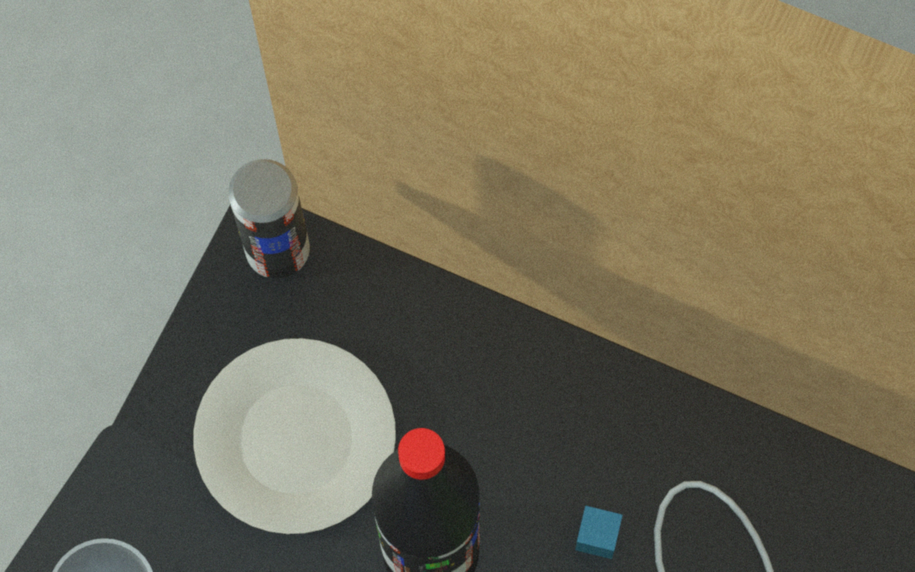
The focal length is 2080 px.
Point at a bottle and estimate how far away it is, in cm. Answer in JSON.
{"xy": [427, 507], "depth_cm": 141.7}
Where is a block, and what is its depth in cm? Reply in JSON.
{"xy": [598, 532], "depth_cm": 161.2}
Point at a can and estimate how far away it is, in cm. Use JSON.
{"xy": [269, 218], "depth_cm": 159.3}
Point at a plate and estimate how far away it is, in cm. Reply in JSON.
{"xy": [293, 435], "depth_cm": 166.6}
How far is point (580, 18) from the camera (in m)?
1.381
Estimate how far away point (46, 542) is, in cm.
164.3
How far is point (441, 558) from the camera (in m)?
1.494
